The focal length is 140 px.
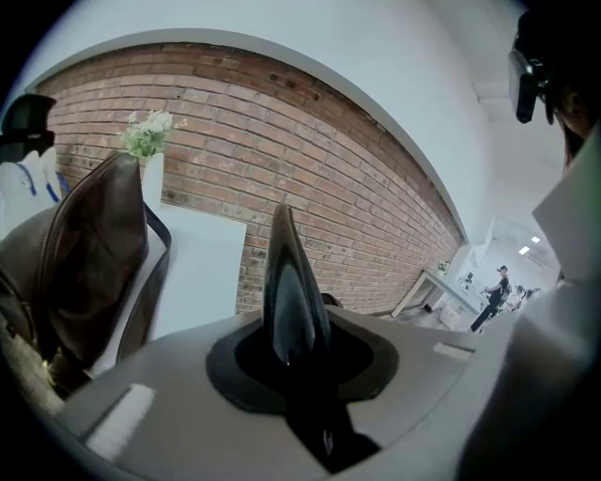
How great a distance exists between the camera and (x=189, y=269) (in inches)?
9.78

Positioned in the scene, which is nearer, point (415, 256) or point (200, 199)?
point (200, 199)

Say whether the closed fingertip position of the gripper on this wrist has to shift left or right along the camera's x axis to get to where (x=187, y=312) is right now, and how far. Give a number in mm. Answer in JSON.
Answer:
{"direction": "left", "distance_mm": 185}

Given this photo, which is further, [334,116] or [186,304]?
[334,116]

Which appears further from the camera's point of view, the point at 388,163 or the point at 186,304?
the point at 388,163

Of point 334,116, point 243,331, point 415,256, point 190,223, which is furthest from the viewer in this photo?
point 415,256

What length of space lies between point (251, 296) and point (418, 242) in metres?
1.418

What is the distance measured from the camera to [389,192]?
2.423ft

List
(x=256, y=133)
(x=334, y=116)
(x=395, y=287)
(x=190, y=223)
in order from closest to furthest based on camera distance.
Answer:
(x=190, y=223)
(x=256, y=133)
(x=334, y=116)
(x=395, y=287)

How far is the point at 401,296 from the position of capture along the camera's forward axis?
1.435 m

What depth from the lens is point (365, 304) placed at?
3.978 ft

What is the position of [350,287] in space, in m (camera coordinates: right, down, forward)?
(0.384, 0.385, 1.008)

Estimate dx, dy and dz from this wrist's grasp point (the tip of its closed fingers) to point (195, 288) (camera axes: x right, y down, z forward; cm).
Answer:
(-20.0, 4.2, 10.8)

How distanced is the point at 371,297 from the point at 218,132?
1557mm

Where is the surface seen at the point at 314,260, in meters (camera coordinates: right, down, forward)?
(0.079, 0.132, 0.790)

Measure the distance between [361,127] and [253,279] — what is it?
3.098 ft

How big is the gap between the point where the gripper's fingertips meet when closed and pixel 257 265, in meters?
0.639

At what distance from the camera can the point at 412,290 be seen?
1.401 meters

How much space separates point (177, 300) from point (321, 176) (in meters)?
0.638

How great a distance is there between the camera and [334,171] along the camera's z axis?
60.5 cm

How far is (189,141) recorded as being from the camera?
15.43 inches

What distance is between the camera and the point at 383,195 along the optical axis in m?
0.739

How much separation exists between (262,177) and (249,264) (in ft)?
1.384

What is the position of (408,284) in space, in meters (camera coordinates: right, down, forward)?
(1.232, 0.536, 1.347)

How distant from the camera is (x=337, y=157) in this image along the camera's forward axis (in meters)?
0.580

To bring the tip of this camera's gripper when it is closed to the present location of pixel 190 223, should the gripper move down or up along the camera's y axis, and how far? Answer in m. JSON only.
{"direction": "up", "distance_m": 0.101}

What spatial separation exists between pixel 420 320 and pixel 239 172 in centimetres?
278.2
